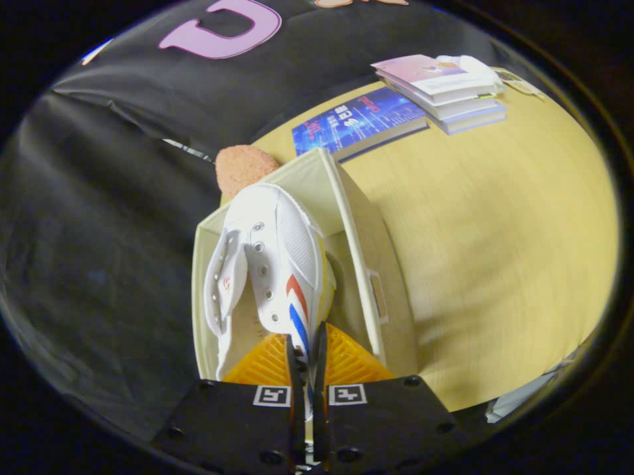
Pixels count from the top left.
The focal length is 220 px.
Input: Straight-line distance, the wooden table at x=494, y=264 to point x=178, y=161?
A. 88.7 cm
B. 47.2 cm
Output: A
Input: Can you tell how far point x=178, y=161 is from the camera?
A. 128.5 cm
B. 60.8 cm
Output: B
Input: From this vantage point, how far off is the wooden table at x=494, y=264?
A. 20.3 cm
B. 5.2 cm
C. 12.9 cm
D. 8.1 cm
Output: A
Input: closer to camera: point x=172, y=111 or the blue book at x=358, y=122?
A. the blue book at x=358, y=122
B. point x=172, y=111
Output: A
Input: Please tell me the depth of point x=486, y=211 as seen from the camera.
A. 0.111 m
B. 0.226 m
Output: B
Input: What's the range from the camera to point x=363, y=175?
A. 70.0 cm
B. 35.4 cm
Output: B
